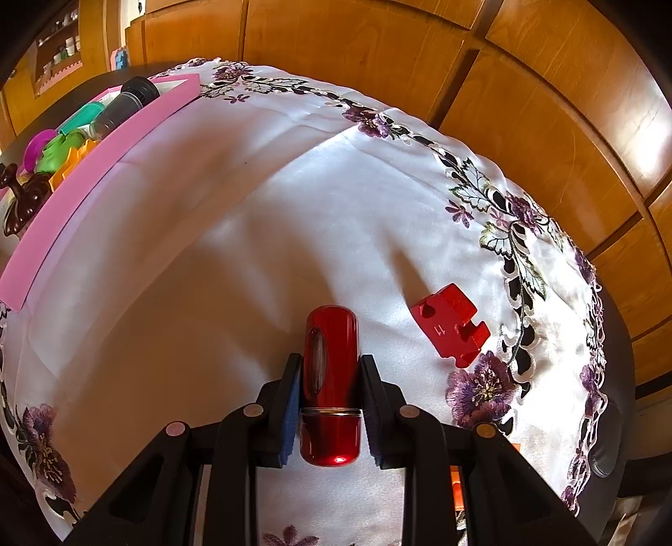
**Question:** The red puzzle block at (450, 326) is how far from the camera in cm? Return JSON.
**Answer:** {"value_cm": 12.5}

**Question:** Please report the distance between the lens and the red metal cylinder at (331, 387). (Unit: cm) Return JSON.
**Answer:** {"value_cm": 9.7}

**Question:** Is the white embroidered tablecloth at (252, 252) out past 20 cm from the camera? Return JSON.
**Answer:** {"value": false}

